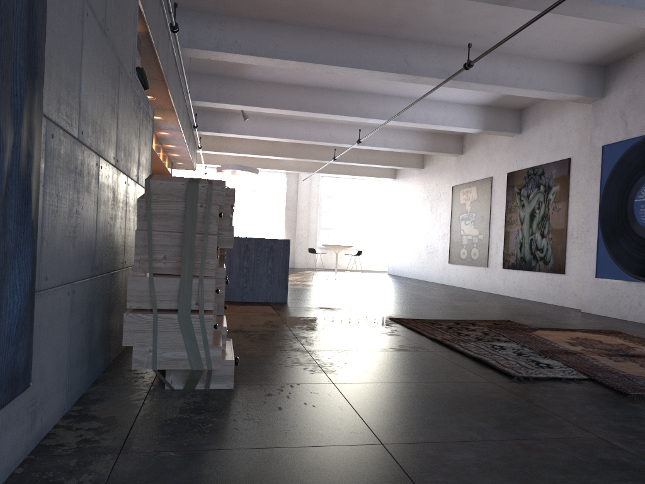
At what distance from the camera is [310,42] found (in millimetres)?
7904

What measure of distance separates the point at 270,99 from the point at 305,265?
1208 centimetres

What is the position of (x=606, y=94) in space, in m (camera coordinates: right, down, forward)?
(4.15, -2.55, 8.89)

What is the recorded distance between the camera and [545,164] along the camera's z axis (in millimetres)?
10867

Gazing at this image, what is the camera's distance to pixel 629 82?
840 centimetres

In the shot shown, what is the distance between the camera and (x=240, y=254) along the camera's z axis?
830 cm

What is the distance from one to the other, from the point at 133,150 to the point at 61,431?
2.53 metres

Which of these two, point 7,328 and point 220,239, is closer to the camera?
point 7,328

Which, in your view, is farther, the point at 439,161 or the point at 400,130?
the point at 439,161

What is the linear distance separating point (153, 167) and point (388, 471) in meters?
11.4

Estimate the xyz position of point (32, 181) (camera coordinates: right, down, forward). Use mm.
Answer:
(-1085, -250, 1929)

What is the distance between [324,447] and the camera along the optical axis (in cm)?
241

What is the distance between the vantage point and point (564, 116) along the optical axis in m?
10.3

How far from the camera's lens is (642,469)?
7.66 feet

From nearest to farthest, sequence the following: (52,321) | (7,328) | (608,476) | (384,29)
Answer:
(7,328)
(608,476)
(52,321)
(384,29)

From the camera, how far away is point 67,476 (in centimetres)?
201

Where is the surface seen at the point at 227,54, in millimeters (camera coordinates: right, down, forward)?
(-1643, -2761, 7717)

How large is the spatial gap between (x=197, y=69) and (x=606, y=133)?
7.07 m

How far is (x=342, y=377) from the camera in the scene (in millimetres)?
3748

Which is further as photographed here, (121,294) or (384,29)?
(384,29)

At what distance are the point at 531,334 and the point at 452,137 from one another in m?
9.50

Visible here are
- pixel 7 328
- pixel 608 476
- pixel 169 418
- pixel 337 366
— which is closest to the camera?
pixel 7 328

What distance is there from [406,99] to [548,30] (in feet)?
13.0
